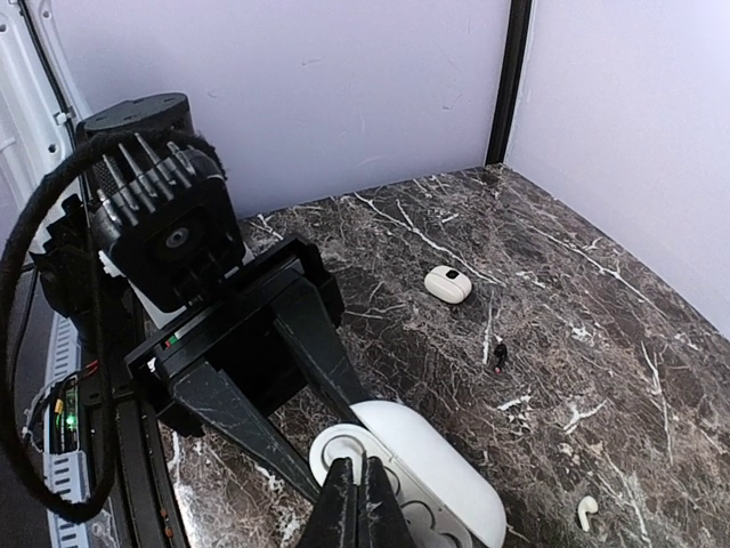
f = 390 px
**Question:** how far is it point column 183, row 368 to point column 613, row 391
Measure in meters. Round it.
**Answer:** 0.42 m

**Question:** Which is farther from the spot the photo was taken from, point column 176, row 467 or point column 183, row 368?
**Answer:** Point column 176, row 467

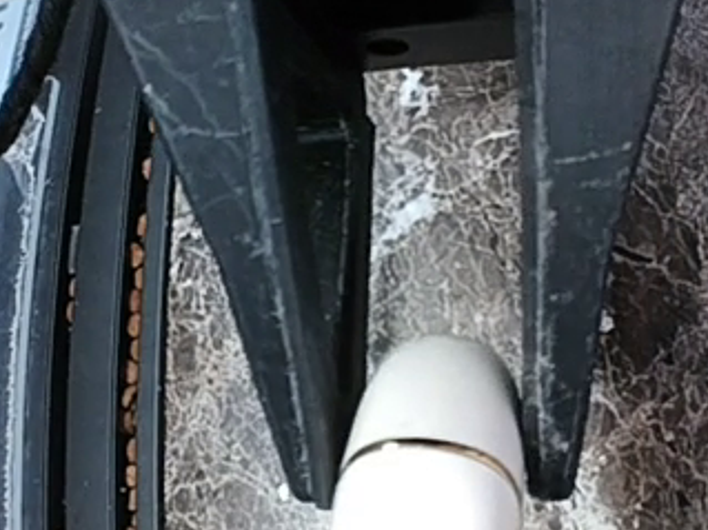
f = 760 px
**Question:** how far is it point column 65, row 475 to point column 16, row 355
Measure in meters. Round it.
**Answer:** 0.05 m

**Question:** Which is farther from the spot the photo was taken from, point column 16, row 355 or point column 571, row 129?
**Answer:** Point column 16, row 355

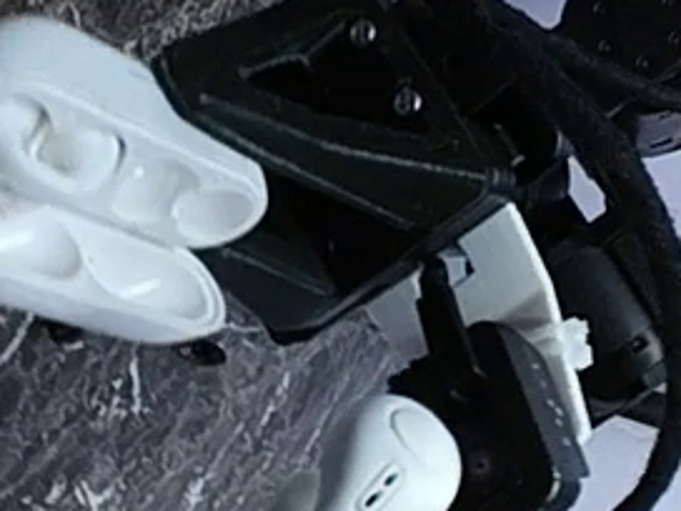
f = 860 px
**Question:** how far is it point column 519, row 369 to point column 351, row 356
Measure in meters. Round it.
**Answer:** 0.57 m

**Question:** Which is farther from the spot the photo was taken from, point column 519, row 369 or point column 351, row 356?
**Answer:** Point column 351, row 356

